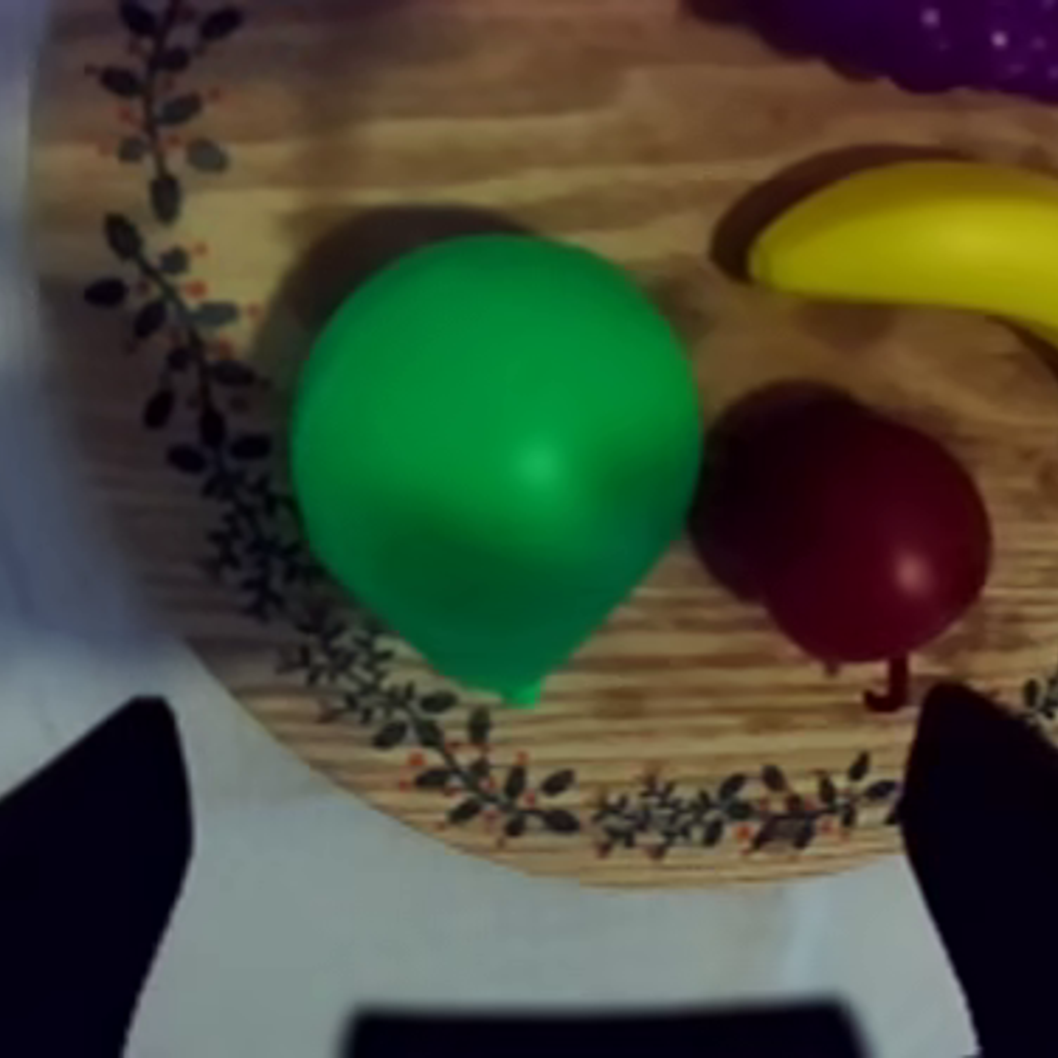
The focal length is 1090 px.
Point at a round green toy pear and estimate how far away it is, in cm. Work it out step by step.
Location: (499, 395)
Endpoints: (358, 595), (633, 282)
Size in the image = sqrt((633 - 358)**2 + (595 - 282)**2) = 417 px
True size ~ 7.1 cm
Depth = focal length * true size / size in the image = 1090 * 7.1 / 417 = 18.6 cm
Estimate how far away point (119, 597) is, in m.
0.220
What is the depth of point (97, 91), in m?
0.180
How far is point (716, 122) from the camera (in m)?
0.209
